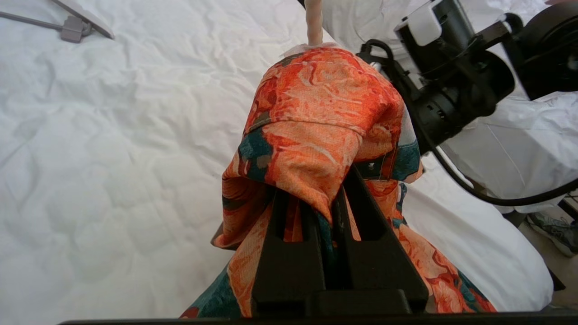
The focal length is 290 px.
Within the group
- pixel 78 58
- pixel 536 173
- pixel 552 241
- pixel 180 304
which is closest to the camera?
pixel 180 304

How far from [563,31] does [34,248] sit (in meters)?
0.543

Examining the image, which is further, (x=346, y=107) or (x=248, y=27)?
(x=248, y=27)

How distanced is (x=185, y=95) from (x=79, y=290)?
320 millimetres

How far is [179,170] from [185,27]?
0.321 meters

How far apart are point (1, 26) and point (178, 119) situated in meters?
0.306

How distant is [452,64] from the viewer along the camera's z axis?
0.249m

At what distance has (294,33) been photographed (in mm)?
669

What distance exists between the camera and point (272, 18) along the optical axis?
666 mm

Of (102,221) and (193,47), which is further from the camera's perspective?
(193,47)

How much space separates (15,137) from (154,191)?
0.628ft

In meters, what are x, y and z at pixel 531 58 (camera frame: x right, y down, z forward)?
(0.195, -0.087, 0.233)

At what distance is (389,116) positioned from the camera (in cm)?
10.2

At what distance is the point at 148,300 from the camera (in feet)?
1.092

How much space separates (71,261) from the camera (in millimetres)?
332

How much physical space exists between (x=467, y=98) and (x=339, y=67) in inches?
8.65

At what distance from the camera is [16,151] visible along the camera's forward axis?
37.4 cm

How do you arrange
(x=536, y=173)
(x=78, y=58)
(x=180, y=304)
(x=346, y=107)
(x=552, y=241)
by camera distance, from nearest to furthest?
(x=346, y=107), (x=180, y=304), (x=78, y=58), (x=536, y=173), (x=552, y=241)

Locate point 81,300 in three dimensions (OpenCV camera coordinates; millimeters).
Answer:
(-228, 145, 315)

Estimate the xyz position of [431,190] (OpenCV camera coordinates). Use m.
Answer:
(0.275, 0.044, 0.564)

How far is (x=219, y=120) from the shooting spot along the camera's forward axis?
1.618 feet

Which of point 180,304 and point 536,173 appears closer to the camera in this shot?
point 180,304

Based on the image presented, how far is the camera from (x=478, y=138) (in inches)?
38.82
